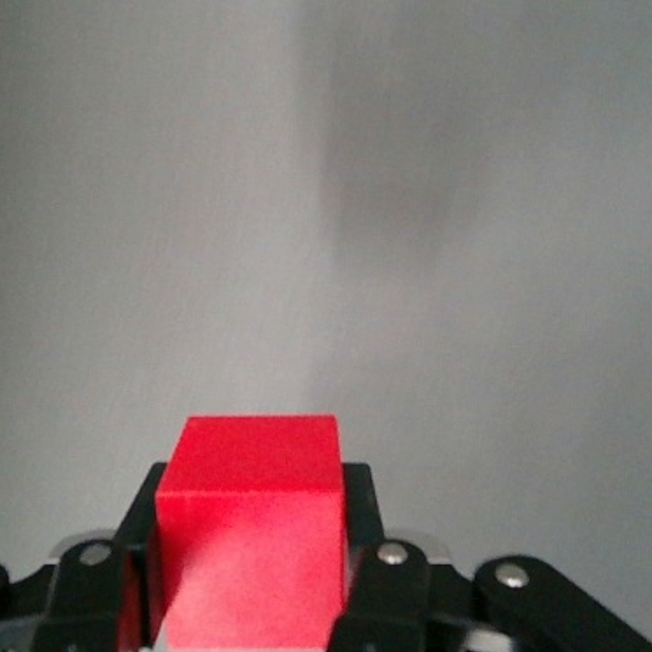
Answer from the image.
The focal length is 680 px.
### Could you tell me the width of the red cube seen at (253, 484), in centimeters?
3.5 centimeters

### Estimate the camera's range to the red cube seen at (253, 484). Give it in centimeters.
12.8 centimeters

